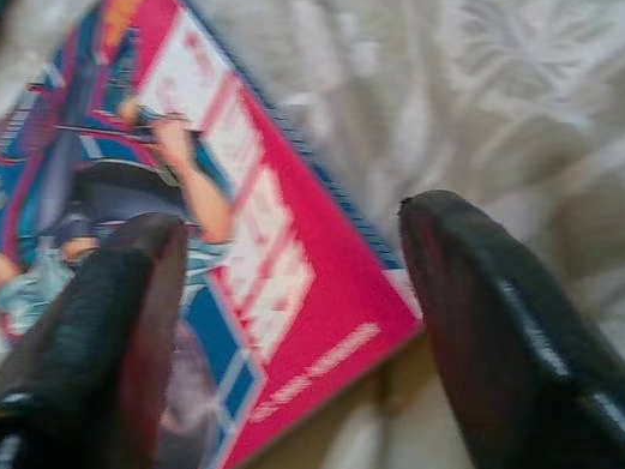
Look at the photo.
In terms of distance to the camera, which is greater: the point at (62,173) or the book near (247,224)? the point at (62,173)
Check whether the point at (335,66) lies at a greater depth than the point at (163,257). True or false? true
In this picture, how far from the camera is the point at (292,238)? roughly 14.8cm
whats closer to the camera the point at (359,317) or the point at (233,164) the point at (359,317)
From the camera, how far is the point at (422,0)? roughly 15.2cm
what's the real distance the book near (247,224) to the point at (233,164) roughly 2.3cm
